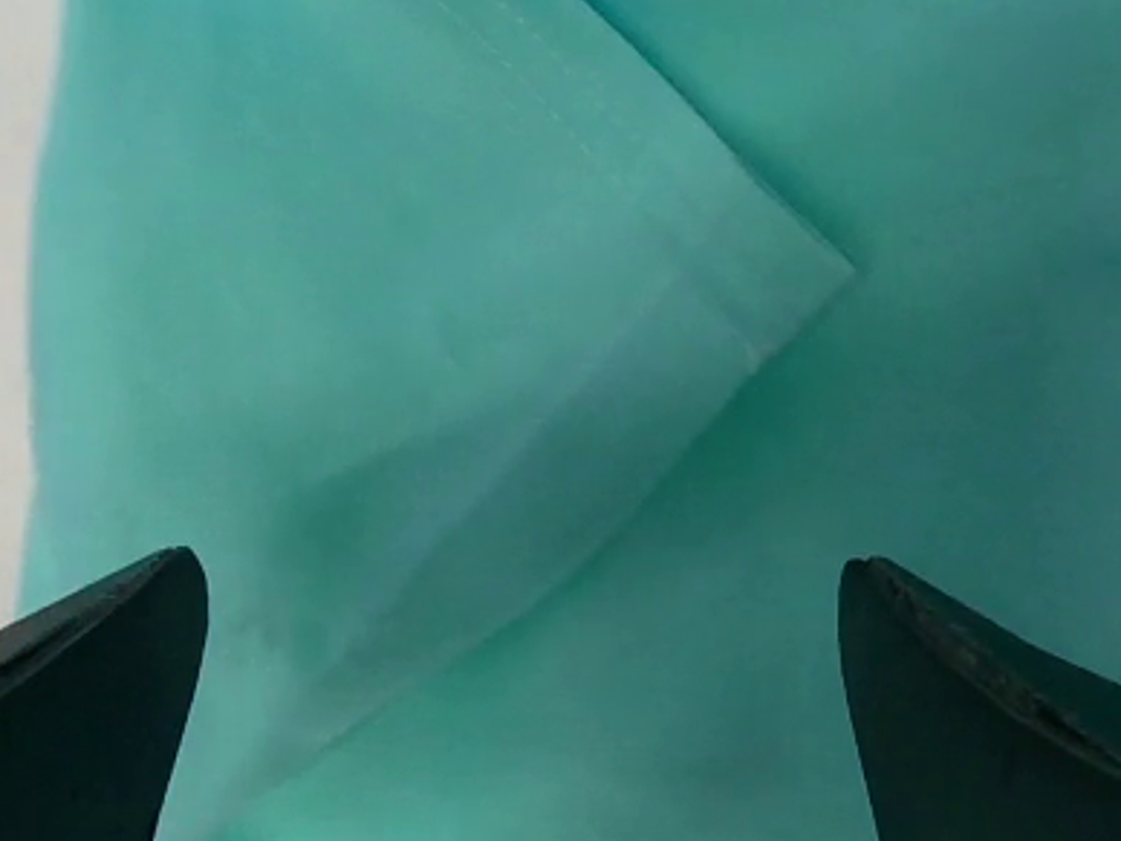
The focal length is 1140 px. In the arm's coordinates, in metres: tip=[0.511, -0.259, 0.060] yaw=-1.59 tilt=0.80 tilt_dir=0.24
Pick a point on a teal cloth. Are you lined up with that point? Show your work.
Teal cloth: pixel (631, 186)
Going straight down, the gripper lands at: (592, 528)
Gap right in the image ≈ 0.006 m
Gap up in the image ≈ 0.053 m
Image right, in the arm's axes = (cos(yaw), sin(yaw)) = (cos(-1.59), sin(-1.59)) = (-0.019, -1.000)
Image up, in the arm's axes = (-sin(yaw), cos(yaw)) = (1.000, -0.019)
Move = gap right * image right + gap up * image up = 0.006 * (-0.019, -1.000) + 0.053 * (1.000, -0.019) = (0.053, -0.007) m
New position = tip + move = (0.511, -0.259) + (0.053, -0.007) = (0.564, -0.266) m
Length of the move = sqrt(0.053^2 + (-0.007)^2) = 0.053 m
Lined up (within 0.02 m)? 0.053 >= 0.02, so no
